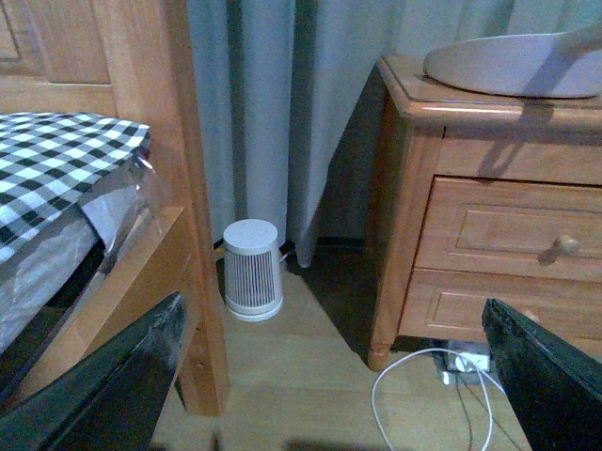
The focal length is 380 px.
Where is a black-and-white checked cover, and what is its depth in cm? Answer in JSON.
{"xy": [56, 155], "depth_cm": 25.9}
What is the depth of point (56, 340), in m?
0.225
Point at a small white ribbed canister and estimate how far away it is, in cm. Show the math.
Position in the image: (252, 269)
Edges: (250, 219), (256, 322)
Size in pixels = √((256 - 250)² + (322 - 219)²) = 103 px
Actual size ≈ 22.7 cm
Distance = focal length · actual size / size in pixels = 380 · 22.7 / 103 = 83.7 cm
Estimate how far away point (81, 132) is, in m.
0.301
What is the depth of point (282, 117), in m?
0.760
